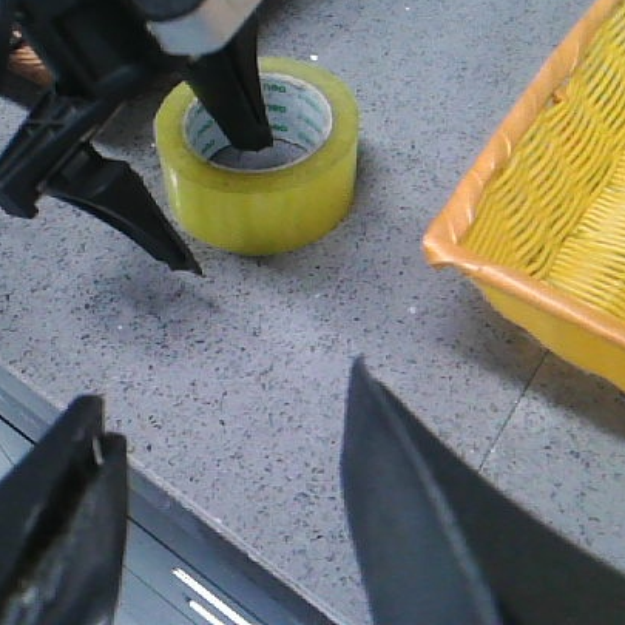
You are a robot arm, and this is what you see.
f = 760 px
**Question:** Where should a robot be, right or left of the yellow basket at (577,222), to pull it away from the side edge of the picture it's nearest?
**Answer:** Left

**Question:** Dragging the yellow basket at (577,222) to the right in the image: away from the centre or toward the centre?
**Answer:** Away from the centre

